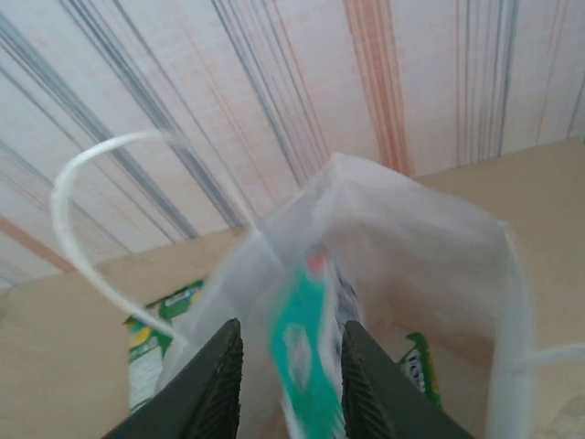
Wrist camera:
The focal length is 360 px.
### Between the surface at (127,377) and the surface at (460,272), which is further from where the shot was taken? Answer in a sentence.
Of the two, the surface at (460,272) and the surface at (127,377), the farther is the surface at (127,377).

### I wonder if the surface at (136,26) is further away from the camera than the surface at (37,164).
no

### How much extra depth does the surface at (558,308) have over the surface at (474,264)? Answer in a sentence.
In this image, the surface at (558,308) is behind the surface at (474,264) by roughly 0.139 m.

